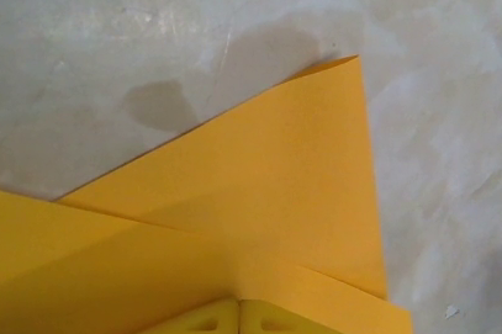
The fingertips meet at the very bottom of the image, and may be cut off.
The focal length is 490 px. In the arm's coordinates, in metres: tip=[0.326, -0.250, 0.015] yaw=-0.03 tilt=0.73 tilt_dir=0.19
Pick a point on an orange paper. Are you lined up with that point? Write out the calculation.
Orange paper: at (218, 205)
Spot straight below the gripper: (234, 320)
Error right in the image ≈ -0.005 m
Error up in the image ≈ 0.027 m
Image right, in the arm's axes = (cos(yaw), sin(yaw)) = (cos(-0.03), sin(-0.03)) = (1.000, -0.030)
Image up, in the arm's axes = (-sin(yaw), cos(yaw)) = (0.030, 1.000)
Move = error right * image right + error up * image up = -0.005 * (1.000, -0.030) + 0.027 * (0.030, 1.000) = (-0.004, 0.027) m
New position = tip + move = (0.326, -0.250) + (-0.004, 0.027) = (0.322, -0.223) m
Length of the move = sqrt((-0.004)^2 + 0.027^2) = 0.027 m
Lined up (within 0.02 m)? 0.027 >= 0.02, so no
